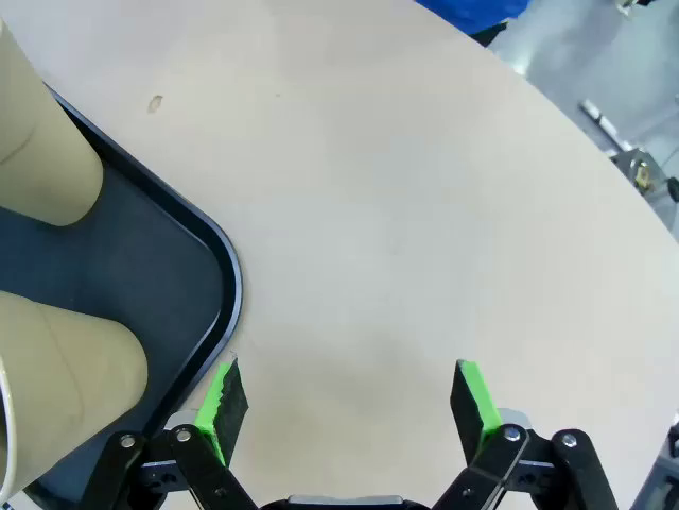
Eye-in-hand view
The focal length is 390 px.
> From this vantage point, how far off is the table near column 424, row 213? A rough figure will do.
0.27 m.
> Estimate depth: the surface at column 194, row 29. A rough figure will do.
0.27 m.
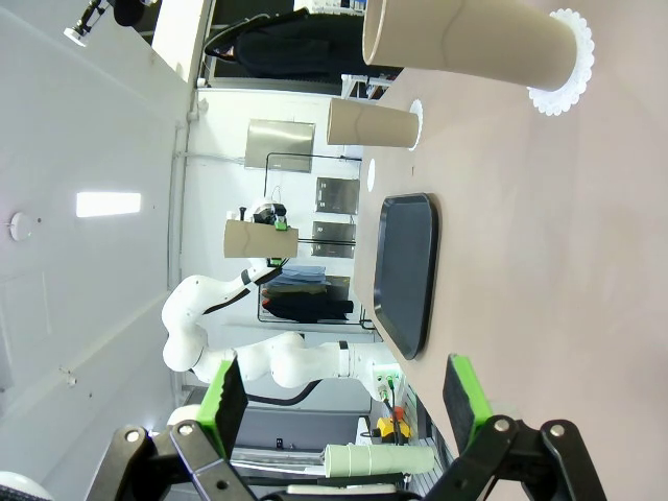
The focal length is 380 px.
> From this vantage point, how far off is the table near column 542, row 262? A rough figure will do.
0.28 m.
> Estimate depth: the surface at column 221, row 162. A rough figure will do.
4.16 m.
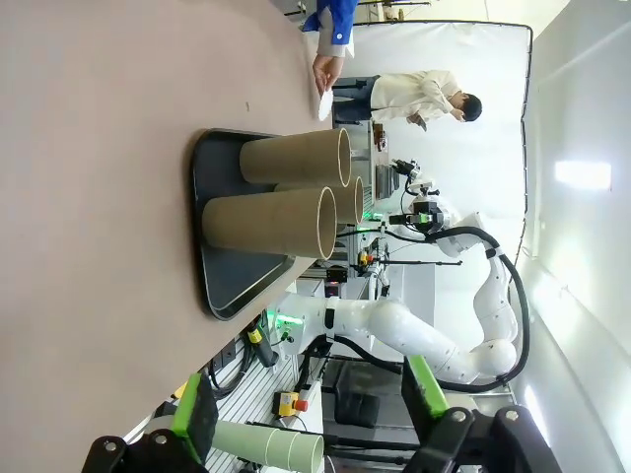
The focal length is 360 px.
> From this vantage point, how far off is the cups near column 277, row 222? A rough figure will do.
0.40 m.
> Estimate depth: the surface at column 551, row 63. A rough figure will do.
2.69 m.
